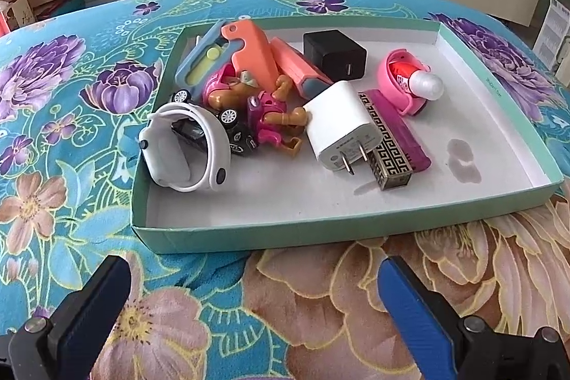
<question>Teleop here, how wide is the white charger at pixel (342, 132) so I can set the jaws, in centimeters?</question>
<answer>4.0 cm</answer>
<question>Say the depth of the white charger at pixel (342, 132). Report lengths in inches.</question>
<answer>Its depth is about 6.9 in.</answer>
